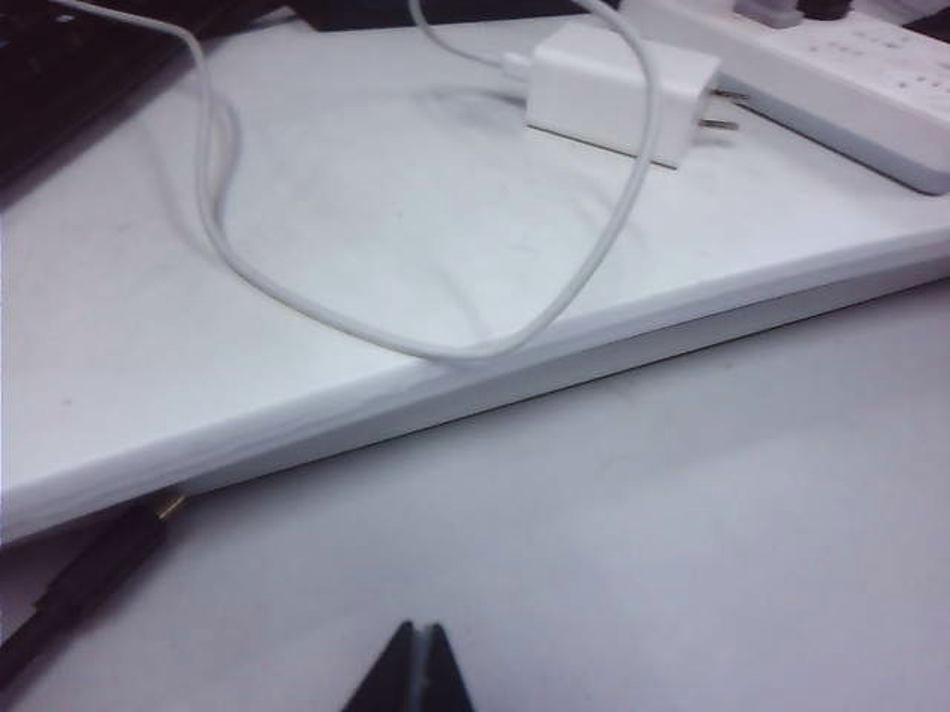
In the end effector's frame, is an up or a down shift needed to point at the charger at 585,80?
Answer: Up
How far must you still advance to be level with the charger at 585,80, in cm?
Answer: Approximately 20.8 centimetres
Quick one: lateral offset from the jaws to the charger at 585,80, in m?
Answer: Right by 0.044 metres
